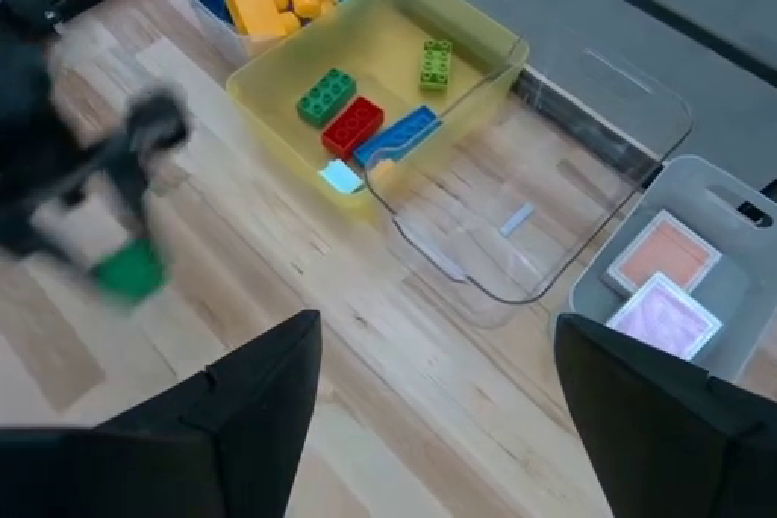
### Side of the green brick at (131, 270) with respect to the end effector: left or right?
Left

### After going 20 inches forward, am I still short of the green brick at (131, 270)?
No

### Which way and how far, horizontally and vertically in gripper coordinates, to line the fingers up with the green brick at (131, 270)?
Left 6.9 inches / down 2.6 inches

